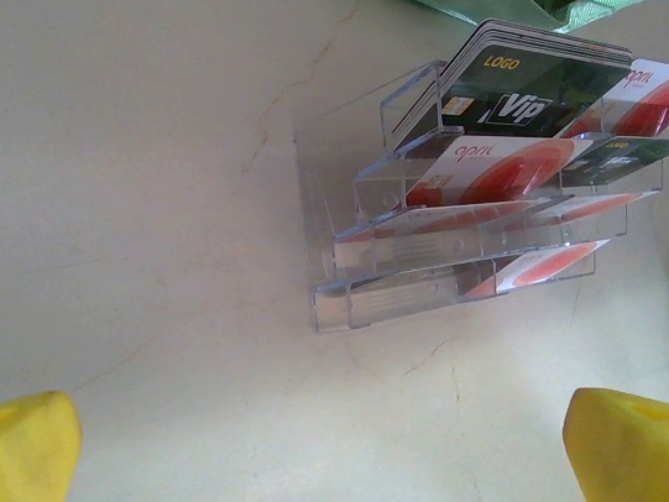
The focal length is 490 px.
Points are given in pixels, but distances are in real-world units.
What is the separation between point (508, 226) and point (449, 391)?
10.3 cm

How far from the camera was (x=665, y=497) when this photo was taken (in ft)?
0.236

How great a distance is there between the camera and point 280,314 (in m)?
0.234

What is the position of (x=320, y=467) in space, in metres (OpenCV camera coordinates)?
(-0.007, 0.108, 0.245)

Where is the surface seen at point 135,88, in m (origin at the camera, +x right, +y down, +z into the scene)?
(-0.084, -0.069, 0.199)

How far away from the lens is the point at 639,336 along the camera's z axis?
0.415 meters

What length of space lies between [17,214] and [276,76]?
0.130m

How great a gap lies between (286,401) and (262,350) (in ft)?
0.092

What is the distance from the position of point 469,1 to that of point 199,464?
26.4 cm

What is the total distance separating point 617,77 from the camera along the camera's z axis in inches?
7.62

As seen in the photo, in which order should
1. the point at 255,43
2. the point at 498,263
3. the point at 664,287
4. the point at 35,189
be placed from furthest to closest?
the point at 664,287 → the point at 498,263 → the point at 255,43 → the point at 35,189

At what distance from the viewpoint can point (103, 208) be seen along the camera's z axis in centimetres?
19.1

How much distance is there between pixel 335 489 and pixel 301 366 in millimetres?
67

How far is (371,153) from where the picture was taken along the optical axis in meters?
0.266

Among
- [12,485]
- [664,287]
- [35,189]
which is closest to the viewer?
[12,485]

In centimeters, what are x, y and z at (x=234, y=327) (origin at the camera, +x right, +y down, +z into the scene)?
(-4.6, 3.5, 22.1)

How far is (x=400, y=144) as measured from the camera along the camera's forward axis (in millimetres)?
181

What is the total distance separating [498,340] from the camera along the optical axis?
319 millimetres

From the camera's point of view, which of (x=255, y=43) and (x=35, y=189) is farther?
(x=255, y=43)

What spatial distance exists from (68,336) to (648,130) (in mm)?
297

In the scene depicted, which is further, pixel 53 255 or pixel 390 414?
pixel 390 414

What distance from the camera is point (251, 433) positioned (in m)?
0.224
